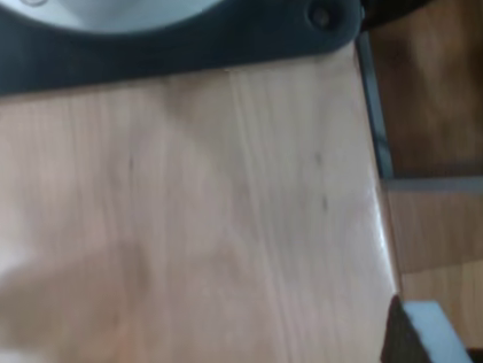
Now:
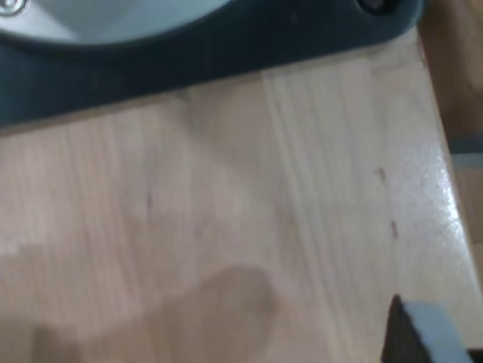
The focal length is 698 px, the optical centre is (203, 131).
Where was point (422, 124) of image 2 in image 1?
[354, 121]
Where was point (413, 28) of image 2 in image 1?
[351, 43]
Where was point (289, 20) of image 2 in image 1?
[254, 29]
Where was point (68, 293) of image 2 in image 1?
[59, 233]
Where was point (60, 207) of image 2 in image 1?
[58, 163]
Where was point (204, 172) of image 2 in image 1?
[177, 145]
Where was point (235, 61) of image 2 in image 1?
[209, 58]
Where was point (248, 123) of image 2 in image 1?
[215, 109]
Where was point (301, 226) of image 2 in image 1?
[251, 195]
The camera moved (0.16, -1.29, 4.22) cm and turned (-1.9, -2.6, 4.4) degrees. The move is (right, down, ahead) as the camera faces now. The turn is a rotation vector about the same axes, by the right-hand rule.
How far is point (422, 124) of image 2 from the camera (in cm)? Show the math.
In image 1: (354, 121)
Lens distortion: small
Without the rotation = (354, 121) rotated by (1.9, 2.6, -4.4) degrees = (386, 85)
Disparity in y = 85 − 124 = -39 px
Pixels from centre = 85 − 131 = -46 px
Depth = (focal length × move down − pixels from centre × move ahead) / disparity = (698 × (-1.29) − (-46) × 4.22) / (-39) = (-900.42 − (-194.12)) / (-39) = -706.3 / (-39) = 18.1 cm
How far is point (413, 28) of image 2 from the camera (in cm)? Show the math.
In image 1: (351, 43)
Lens distortion: small
Without the rotation = (351, 43) rotated by (1.9, 2.6, -4.4) degrees = (377, 6)
Disparity in x = 377 − 413 = -36 px
Pixels from centre = 377 − 203 = 174 px
Depth = (focal length × move right − pixels from centre × move ahead) / disparity = (698 × 0.16 − 174 × 4.22) / (-36) = (111.68 − 734.28) / (-36) = -622.6 / (-36) = 17.3 cm
